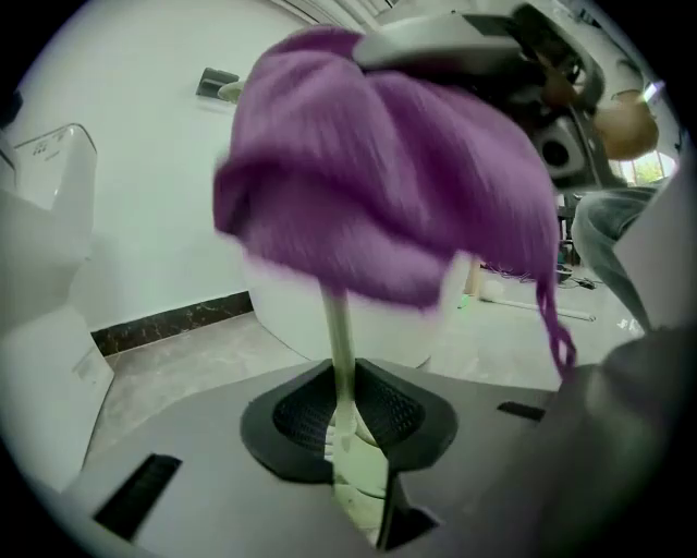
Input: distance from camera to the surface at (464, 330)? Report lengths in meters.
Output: The camera is 0.399 m from the surface at (464, 330).
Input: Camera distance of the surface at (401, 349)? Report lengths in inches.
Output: I'd estimate 9.8 in.
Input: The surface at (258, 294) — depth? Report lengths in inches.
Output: Looks like 18.1 in.
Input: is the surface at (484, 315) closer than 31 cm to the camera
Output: no
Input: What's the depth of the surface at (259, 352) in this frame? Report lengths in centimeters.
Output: The surface at (259, 352) sits about 38.0 cm away.
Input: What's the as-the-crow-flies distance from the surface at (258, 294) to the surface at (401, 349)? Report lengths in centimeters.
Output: It comes to 41.5 cm.
